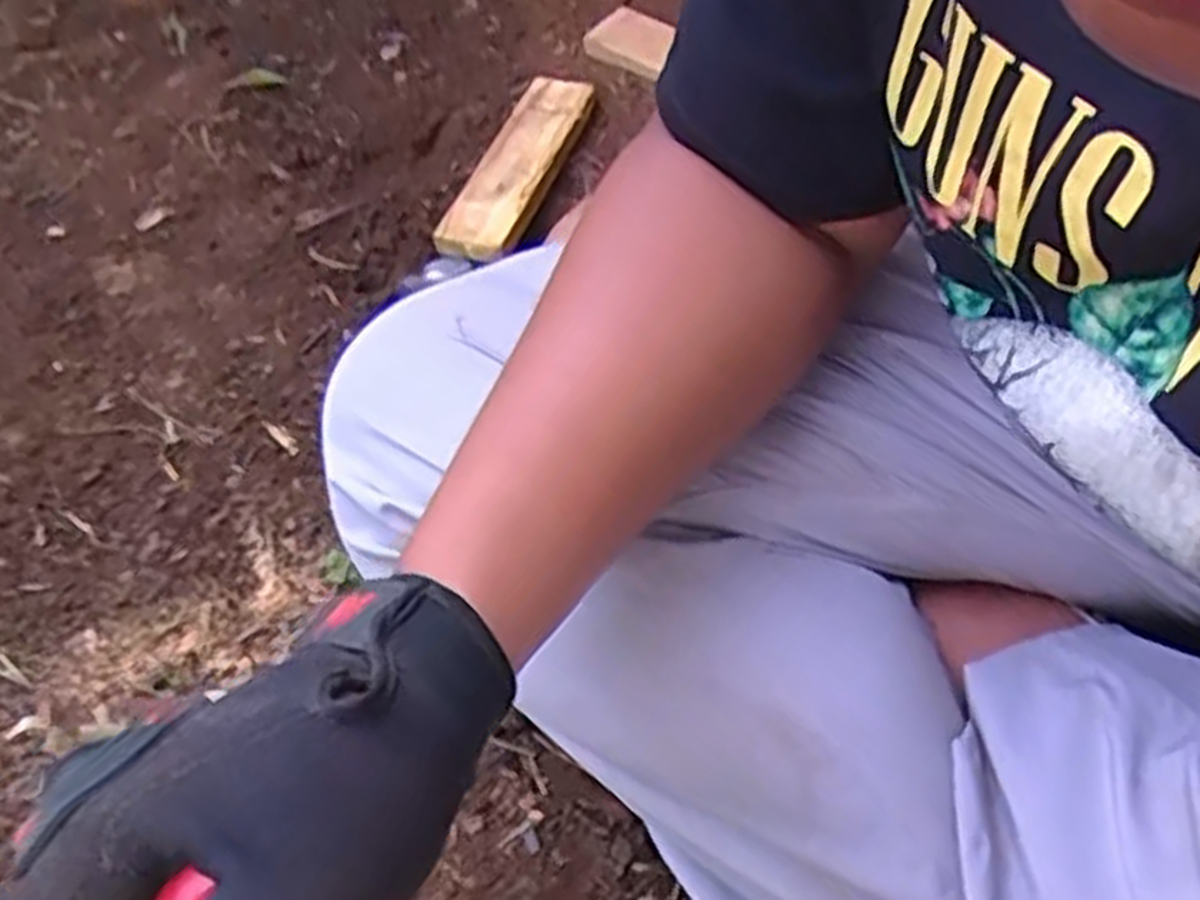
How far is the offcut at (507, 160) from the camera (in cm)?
97.0
